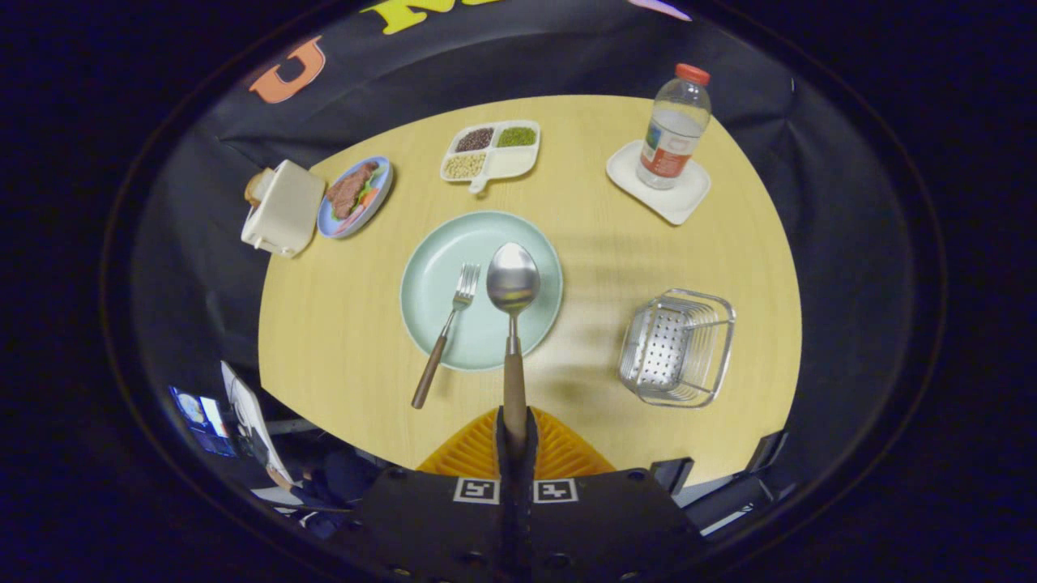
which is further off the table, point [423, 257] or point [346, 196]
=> point [346, 196]
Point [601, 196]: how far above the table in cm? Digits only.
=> 0.0
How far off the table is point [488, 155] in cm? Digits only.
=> 1.7
